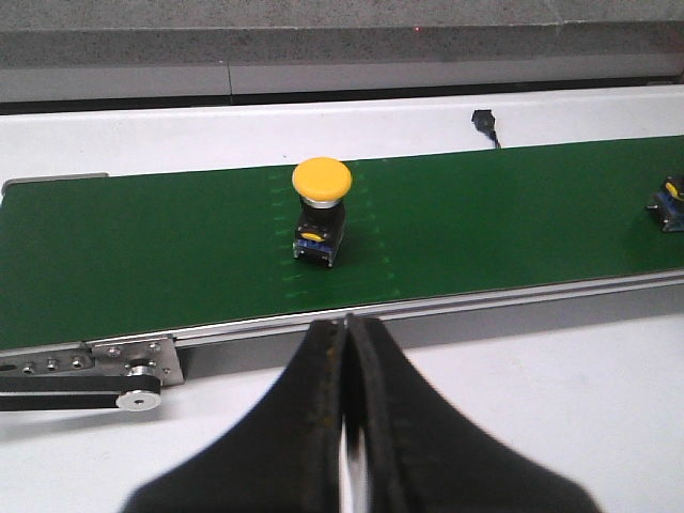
Would a block dropped immediately to the image-left of the yellow button at <322, 179> crowd the space between the yellow button at <322, 179> and the small black connector at <483, 118>?
(A) no (B) yes
(A)
Which way should the wrist camera pan, right or left, to bring the small black connector at <483, 118> to the middle of the image?
(A) left (B) right
(B)
